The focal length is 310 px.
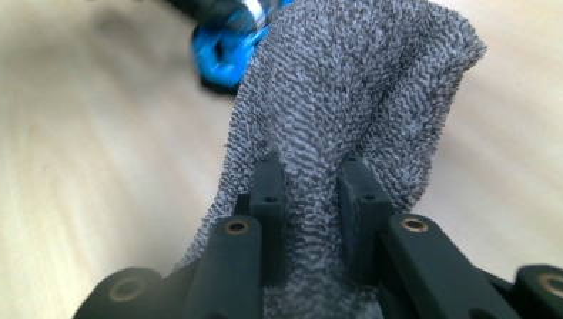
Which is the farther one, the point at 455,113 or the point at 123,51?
the point at 123,51

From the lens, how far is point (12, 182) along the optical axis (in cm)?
18.8

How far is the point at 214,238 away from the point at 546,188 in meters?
0.15

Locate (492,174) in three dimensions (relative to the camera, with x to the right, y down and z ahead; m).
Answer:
(0.100, 0.007, 0.146)

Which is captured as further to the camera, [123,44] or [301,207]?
[123,44]

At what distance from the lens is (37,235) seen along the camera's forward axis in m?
0.17

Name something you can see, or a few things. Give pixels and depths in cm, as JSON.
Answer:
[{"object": "grey cloth", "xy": [348, 96], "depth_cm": 8.3}]

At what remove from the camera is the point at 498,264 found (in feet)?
0.42

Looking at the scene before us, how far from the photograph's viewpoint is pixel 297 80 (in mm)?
86

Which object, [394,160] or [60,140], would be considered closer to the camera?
[394,160]

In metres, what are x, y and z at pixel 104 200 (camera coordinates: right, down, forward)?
(-0.100, 0.023, 0.173)

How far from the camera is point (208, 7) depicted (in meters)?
0.17

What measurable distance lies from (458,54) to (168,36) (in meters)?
0.20

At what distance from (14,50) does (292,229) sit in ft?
0.97

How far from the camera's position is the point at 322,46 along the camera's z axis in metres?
0.09

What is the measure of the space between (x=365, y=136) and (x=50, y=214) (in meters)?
0.18

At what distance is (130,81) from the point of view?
0.694 ft

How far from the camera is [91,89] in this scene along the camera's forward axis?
214mm
